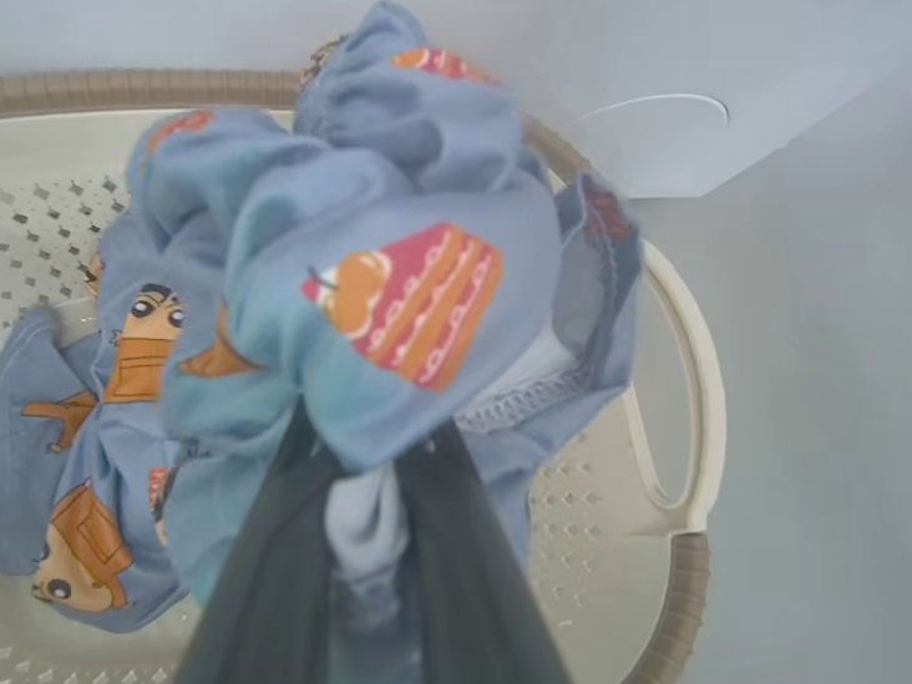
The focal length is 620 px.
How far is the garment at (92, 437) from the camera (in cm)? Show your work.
Actual span ≈ 14.7 cm
Edges: (75, 618), (112, 225)
Apparent span = √((112 - 75)² + (618 - 225)²) = 395 px
Distance = focal length × actual span / apparent span = 620 × 14.7 / 395 = 23.1 cm
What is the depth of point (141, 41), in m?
0.192
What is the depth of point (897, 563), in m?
0.358
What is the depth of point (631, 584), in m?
0.210
